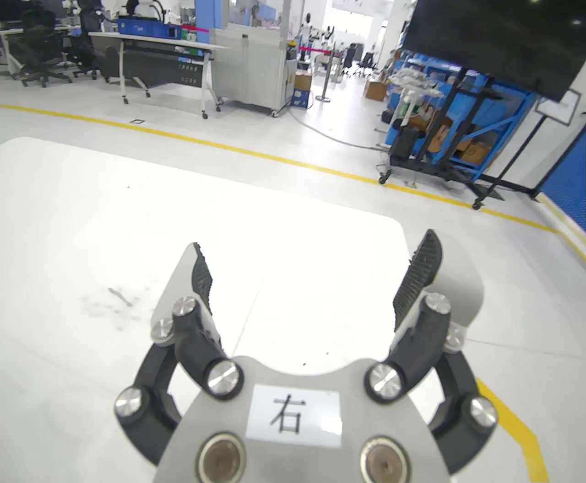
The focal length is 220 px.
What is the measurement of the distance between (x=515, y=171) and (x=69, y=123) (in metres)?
5.316

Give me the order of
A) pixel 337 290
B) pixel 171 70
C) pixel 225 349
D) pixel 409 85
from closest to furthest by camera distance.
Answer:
pixel 225 349
pixel 337 290
pixel 409 85
pixel 171 70

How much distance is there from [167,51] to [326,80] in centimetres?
337.0

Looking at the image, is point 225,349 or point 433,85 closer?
point 225,349

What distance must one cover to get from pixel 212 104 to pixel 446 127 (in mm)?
3156

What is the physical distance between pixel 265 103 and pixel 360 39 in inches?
173.75

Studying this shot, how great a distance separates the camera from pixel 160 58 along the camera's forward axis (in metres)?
2.656

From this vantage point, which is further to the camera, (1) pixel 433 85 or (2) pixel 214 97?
(2) pixel 214 97

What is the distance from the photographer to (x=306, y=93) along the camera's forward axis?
3.732m

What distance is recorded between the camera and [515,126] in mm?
2091

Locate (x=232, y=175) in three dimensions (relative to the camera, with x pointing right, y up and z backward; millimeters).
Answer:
(-553, 508, -1910)

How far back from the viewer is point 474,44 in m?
1.454

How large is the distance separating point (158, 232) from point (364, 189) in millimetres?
1941

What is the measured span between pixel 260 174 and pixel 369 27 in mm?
6240

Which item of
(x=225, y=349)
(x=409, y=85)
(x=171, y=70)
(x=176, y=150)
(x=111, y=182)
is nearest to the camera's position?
(x=225, y=349)

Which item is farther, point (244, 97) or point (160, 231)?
point (244, 97)

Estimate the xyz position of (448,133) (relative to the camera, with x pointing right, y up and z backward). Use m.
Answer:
(1.651, 1.077, -2.256)

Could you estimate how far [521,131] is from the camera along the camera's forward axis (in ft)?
6.888

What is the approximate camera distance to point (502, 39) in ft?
4.545

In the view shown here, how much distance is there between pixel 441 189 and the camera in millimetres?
2239

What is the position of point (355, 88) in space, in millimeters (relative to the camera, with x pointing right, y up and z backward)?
(1685, 4025, -5892)

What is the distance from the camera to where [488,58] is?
1492mm

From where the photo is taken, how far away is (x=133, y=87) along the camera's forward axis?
11.557 ft
